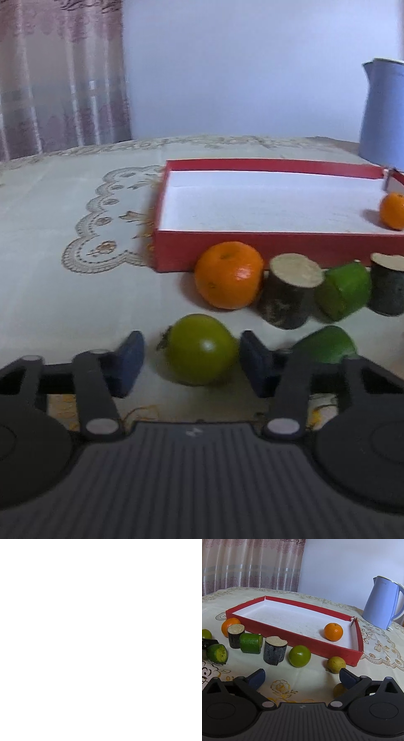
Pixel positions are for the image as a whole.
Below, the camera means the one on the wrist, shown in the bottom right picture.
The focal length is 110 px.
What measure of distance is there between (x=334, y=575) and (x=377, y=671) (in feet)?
3.691

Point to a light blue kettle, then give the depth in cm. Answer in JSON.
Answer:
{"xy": [384, 604], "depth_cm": 39.5}

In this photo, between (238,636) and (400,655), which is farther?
(400,655)

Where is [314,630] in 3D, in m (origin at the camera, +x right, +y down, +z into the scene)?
(0.029, -0.025, 0.290)

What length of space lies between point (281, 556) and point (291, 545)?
0.197m

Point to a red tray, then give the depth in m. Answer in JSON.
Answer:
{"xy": [291, 638], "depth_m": 0.204}

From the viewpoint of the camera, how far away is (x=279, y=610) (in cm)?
35.9

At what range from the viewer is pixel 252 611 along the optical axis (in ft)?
1.091

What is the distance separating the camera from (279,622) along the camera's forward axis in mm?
295

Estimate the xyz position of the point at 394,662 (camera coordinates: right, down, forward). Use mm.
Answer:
(242, 59, 230)

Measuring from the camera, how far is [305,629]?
0.286 metres

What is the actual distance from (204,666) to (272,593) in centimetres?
52.5

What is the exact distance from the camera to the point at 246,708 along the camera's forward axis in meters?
0.048

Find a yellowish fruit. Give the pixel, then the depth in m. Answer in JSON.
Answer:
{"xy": [339, 689], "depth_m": 0.135}

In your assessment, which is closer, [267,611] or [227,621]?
[227,621]

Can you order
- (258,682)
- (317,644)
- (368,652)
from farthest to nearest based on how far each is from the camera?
1. (368,652)
2. (317,644)
3. (258,682)

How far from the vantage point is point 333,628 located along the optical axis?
0.809 feet

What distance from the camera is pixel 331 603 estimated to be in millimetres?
583

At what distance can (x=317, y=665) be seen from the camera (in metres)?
0.189

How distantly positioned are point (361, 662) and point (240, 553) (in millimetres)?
1088
